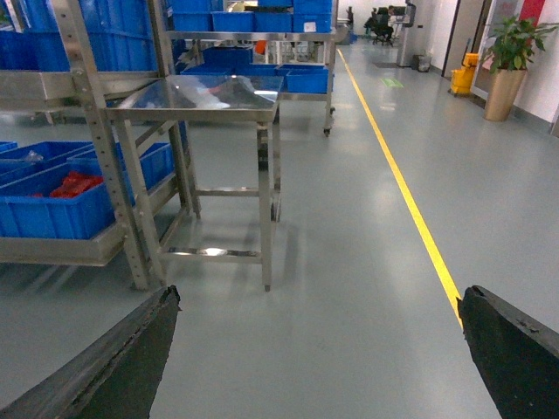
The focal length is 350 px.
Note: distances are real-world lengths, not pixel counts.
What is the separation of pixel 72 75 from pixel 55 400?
121.6cm

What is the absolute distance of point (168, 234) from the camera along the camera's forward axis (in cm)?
174.6

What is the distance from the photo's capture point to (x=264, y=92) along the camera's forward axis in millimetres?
1339

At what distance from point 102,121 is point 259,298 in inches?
34.50

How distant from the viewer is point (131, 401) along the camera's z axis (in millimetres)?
76

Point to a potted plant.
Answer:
(511, 61)

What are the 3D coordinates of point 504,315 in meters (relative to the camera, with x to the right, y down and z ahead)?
(0.053, 0.024, 0.086)

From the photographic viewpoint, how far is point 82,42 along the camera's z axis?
3.272 feet

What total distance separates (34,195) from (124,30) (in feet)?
2.449

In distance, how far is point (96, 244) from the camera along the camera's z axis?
1.198 metres

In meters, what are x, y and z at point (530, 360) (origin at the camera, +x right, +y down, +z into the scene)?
(0.053, 0.031, 0.076)

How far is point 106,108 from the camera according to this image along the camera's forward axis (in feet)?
3.657

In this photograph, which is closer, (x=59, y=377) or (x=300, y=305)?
(x=59, y=377)

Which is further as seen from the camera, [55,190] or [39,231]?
[55,190]

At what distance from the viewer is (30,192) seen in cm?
136.4

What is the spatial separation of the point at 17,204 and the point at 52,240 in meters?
0.160

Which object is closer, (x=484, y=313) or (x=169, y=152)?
(x=484, y=313)

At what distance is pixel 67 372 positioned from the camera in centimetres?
6.7
